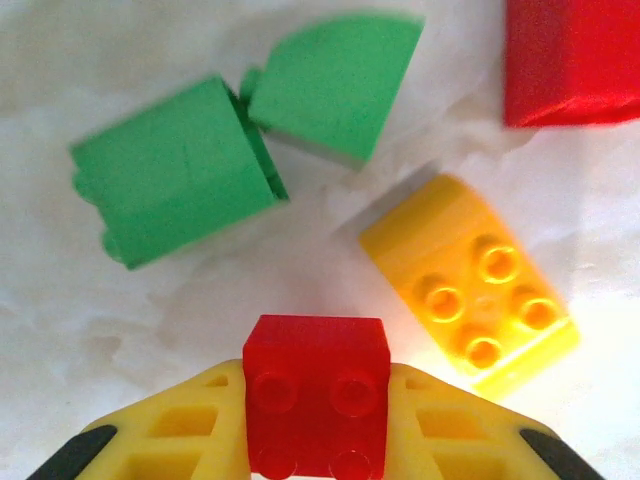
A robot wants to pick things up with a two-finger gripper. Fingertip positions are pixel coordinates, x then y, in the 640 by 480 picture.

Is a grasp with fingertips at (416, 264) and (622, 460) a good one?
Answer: No

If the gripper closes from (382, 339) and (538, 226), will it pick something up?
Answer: Yes

